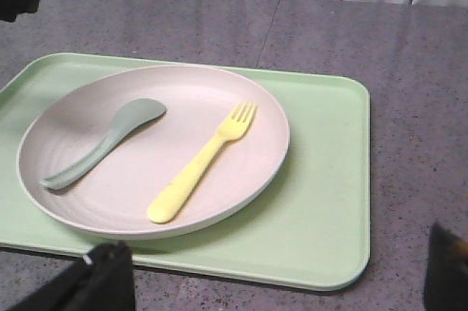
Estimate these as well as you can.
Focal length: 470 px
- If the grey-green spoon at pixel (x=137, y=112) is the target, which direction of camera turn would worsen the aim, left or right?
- Right.
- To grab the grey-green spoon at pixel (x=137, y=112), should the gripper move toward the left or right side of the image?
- Left.
